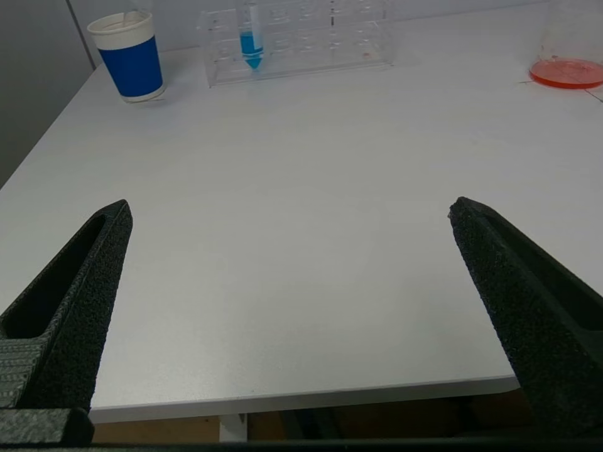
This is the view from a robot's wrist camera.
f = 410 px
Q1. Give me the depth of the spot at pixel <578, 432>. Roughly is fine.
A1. 7 cm

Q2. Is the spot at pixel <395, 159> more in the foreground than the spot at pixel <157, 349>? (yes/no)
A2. No

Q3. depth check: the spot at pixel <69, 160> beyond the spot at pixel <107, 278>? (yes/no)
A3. Yes

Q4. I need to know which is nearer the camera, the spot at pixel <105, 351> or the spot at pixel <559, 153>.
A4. The spot at pixel <105, 351>

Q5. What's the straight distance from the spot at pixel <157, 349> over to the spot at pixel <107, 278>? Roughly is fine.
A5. 16 cm

